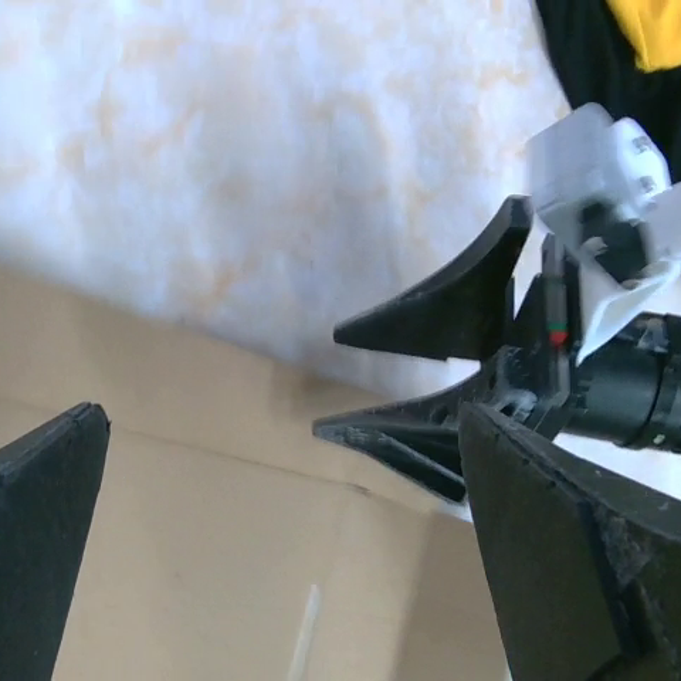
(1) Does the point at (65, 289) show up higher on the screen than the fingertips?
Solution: Yes
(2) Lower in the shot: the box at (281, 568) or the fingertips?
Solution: The box at (281, 568)
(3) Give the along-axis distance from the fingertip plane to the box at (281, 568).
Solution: Roughly 4.2 centimeters
